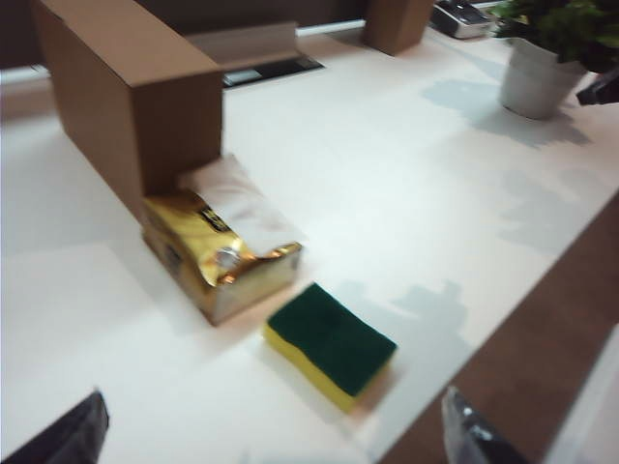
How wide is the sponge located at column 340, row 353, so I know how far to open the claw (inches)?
approximately 2.7 in
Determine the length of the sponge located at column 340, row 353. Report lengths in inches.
approximately 3.9 in
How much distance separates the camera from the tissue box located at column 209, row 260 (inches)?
approximately 15.2 in
